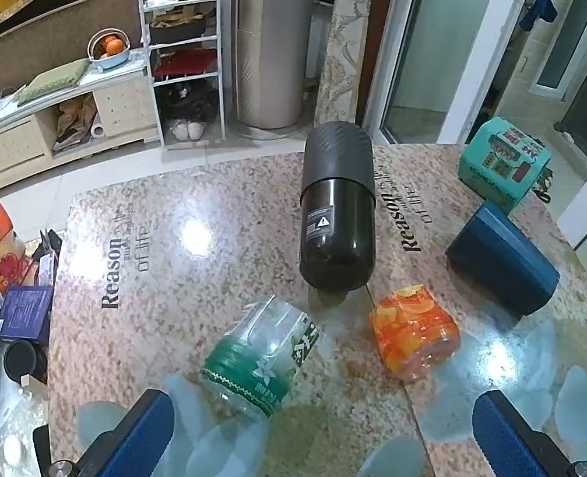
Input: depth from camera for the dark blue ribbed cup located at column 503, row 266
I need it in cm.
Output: That's 30.6 centimeters.
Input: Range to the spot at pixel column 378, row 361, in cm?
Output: It's about 29.2 centimeters away.
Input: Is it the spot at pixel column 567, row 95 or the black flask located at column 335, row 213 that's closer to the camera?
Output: The black flask located at column 335, row 213, I think.
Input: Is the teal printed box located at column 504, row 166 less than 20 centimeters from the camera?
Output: No
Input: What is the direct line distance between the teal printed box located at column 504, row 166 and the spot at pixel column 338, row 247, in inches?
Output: Best guess: 9.7 inches.
